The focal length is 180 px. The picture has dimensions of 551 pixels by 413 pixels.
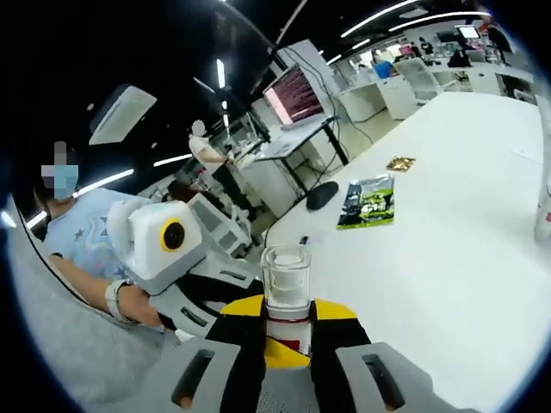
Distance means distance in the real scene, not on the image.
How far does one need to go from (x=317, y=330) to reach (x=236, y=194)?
2.329m

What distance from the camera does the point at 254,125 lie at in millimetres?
1256

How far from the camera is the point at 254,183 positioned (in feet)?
5.646

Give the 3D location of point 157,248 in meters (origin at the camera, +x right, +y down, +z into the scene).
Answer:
(-0.095, 0.024, 0.108)

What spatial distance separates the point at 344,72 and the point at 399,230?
5625 mm

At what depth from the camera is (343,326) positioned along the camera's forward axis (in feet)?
0.231

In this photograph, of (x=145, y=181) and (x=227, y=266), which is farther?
(x=145, y=181)

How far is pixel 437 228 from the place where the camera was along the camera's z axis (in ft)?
0.673

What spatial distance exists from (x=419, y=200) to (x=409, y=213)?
39 millimetres

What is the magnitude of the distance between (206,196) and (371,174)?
1.200 metres

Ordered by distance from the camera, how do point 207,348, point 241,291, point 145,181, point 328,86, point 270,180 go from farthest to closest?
1. point 145,181
2. point 328,86
3. point 270,180
4. point 241,291
5. point 207,348

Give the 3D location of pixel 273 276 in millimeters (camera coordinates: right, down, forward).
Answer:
(-7, 32, 91)

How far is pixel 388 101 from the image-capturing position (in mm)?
2003

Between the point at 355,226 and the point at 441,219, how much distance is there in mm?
158

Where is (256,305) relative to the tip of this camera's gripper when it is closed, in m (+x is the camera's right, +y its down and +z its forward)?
(-0.027, -0.008, -0.040)

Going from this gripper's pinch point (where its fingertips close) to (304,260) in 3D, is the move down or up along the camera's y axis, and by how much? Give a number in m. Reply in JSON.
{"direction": "up", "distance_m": 0.032}

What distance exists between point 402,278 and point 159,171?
17.277 ft

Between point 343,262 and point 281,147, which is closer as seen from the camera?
point 343,262

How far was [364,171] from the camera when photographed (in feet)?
1.436

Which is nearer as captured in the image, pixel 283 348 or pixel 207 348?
pixel 207 348

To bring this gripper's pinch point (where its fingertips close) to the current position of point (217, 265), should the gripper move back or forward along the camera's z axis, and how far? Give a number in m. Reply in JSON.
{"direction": "forward", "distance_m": 0.033}

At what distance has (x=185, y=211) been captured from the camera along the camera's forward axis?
13.1 centimetres

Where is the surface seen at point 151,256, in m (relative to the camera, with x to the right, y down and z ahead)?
(-0.098, 0.030, 0.103)

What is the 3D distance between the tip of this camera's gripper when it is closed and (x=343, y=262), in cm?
17.2

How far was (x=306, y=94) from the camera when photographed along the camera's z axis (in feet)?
1.812

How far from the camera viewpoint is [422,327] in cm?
13.3

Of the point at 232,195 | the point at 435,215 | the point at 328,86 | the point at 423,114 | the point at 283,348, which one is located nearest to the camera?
the point at 283,348
